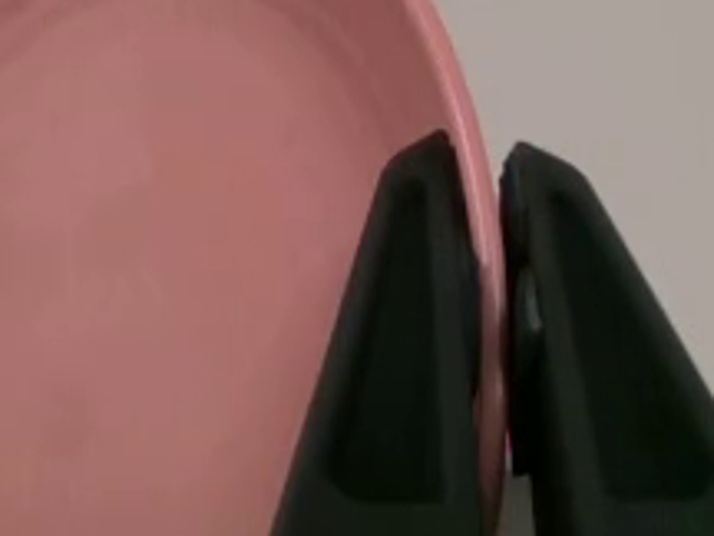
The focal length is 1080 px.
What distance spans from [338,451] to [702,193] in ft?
1.232

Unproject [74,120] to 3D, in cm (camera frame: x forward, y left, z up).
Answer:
(17.1, 4.5, 2.3)

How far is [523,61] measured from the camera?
20.11 inches

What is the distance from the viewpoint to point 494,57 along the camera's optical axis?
0.519 meters

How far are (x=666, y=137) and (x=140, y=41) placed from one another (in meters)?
0.334

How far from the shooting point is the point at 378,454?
0.083 meters

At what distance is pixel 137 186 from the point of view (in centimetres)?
16.3

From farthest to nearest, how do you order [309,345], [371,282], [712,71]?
[712,71] → [309,345] → [371,282]

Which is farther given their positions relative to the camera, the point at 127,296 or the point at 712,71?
the point at 712,71

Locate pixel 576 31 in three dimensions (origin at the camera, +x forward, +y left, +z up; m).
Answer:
(0.515, -0.106, 0.115)

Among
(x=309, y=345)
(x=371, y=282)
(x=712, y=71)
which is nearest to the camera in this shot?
(x=371, y=282)

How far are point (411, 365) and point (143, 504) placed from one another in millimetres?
77

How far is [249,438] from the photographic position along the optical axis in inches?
5.70

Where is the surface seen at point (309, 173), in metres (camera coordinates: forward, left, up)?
(0.143, 0.007, 0.013)

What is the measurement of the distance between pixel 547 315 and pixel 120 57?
0.098 meters

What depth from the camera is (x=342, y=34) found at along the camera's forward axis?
139mm

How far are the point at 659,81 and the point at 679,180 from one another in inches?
2.48

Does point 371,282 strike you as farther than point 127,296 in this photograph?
No

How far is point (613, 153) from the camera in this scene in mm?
456

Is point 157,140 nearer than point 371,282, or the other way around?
point 371,282

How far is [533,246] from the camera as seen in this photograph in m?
0.101

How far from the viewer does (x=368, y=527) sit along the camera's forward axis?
7.6cm

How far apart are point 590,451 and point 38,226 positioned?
0.117 meters
